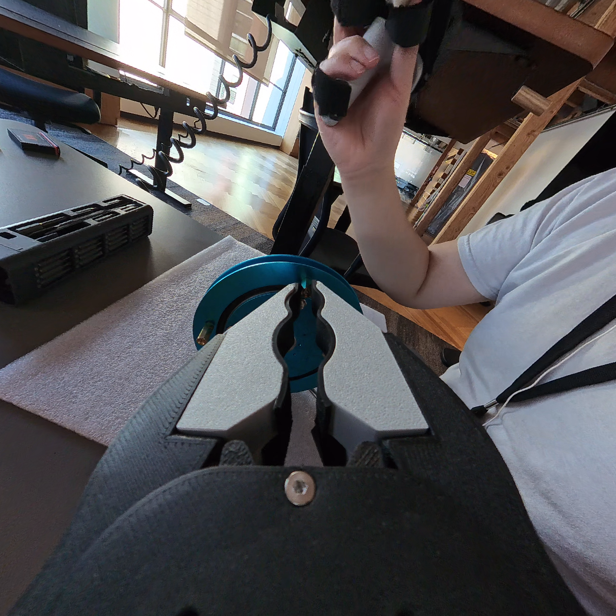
**Question:** Is the dark table at (x=100, y=186) more remote from the camera than the black slotted tool case at (x=73, y=240)? Reply YES or NO.
**Answer:** YES

**Question:** So how far away from us is the white T-shirt sleeve at (x=520, y=253) in this picture? Use a full sentence.
**Answer:** Judging by eye, the white T-shirt sleeve at (x=520, y=253) is 0.335 metres from the camera.

**Question:** Which of the point at (x=39, y=278) and the teal metal disc assembly at (x=266, y=276) is at the greater distance from the camera? Use a full sentence.
**Answer:** Looking at the point at (x=39, y=278) and the teal metal disc assembly at (x=266, y=276), the one further back is the point at (x=39, y=278).

